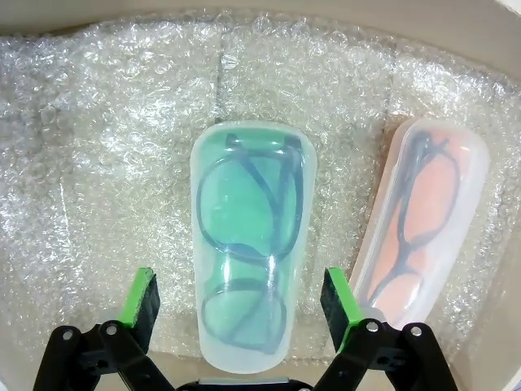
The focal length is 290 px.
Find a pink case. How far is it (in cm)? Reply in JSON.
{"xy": [422, 220], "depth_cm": 15.2}
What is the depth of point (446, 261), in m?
0.165
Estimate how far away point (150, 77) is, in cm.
13.8
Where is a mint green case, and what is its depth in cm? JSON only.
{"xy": [248, 243], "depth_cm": 14.8}
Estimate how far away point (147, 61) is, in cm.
13.4
